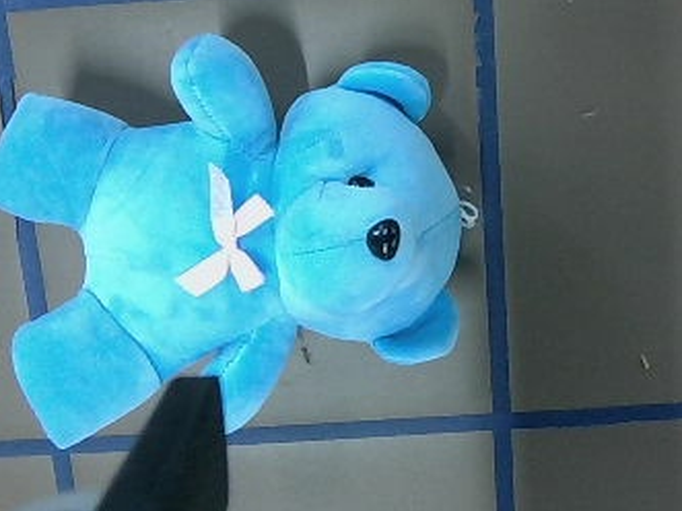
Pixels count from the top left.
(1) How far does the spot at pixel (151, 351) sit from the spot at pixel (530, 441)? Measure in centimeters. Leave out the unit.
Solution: 20.0
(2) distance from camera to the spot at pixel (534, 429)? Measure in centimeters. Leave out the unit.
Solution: 50.0
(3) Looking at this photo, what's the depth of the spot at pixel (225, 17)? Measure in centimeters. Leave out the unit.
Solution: 46.4
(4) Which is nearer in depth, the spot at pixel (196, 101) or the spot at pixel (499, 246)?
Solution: spot at pixel (196, 101)
